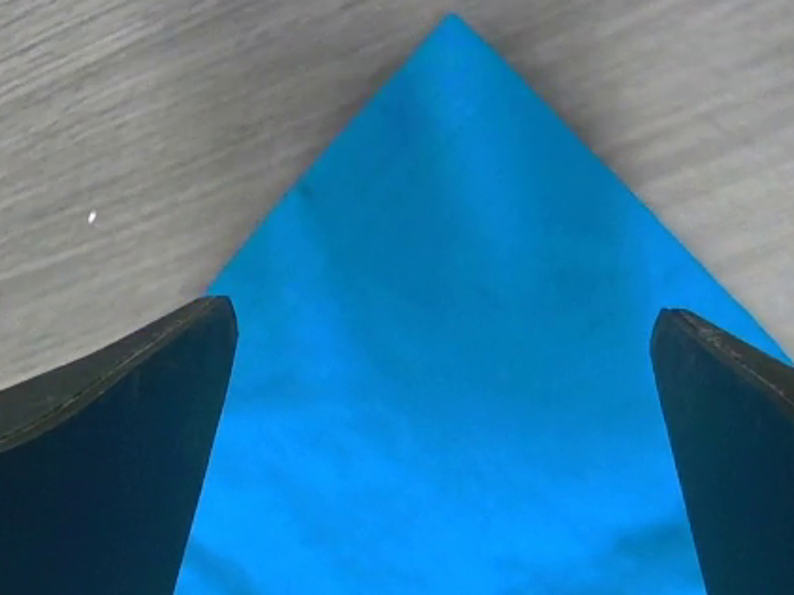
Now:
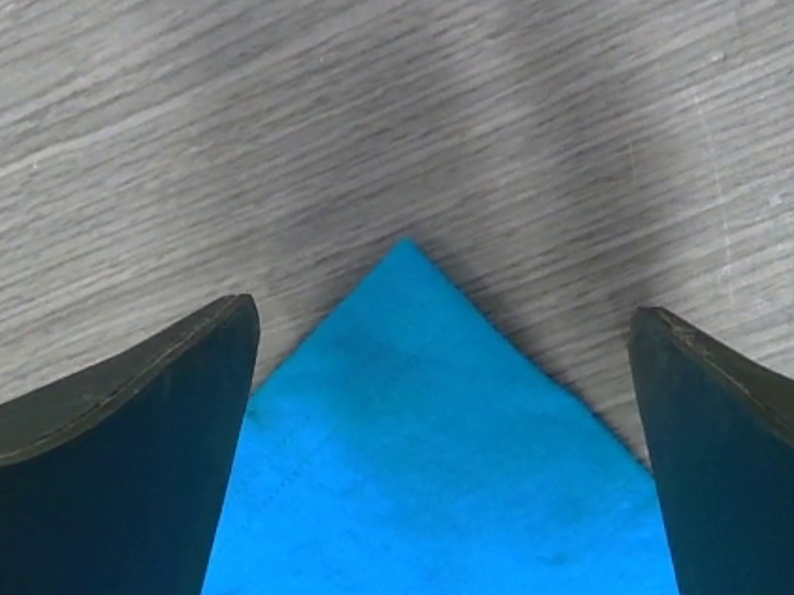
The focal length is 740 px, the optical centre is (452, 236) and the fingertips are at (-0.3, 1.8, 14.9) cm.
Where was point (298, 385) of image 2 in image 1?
[344, 158]
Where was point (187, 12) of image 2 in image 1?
out of view
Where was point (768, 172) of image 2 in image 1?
out of view
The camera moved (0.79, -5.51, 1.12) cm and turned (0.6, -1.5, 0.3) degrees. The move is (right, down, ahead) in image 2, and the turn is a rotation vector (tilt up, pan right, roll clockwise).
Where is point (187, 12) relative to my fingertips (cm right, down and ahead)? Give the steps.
Match in image 1: out of view, so can't triangulate
Estimated depth ≈ 14.9 cm
Right of the camera = (x - centre x) * depth / focal length = (187 - 452) * 14.9 / 740 = -5.3 cm
Down from the camera = (y - centre y) * depth / focal length = (12 - 236) * 14.9 / 740 = -4.5 cm
From the fingertips = (right, down, depth) - fingertips = (-5.3, -4.5, 14.9) - (-0.3, 1.8, 14.9) = (-5.0, -6.3, 0.0) cm
Between the fingers? no
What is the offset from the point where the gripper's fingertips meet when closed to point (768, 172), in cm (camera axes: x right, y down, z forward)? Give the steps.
Match in image 1: out of view, so can't triangulate
Estimated depth ≈ 14.2 cm
Right of the camera = (x - centre x) * depth / focal length = (768 - 452) * 14.2 / 740 = 6.1 cm
Down from the camera = (y - centre y) * depth / focal length = (172 - 236) * 14.2 / 740 = -1.2 cm
From the fingertips = (right, down, depth) - fingertips = (6.1, -1.2, 14.2) - (-0.3, 1.8, 14.9) = (6.4, -3.0, -0.7) cm
Between the fingers? no
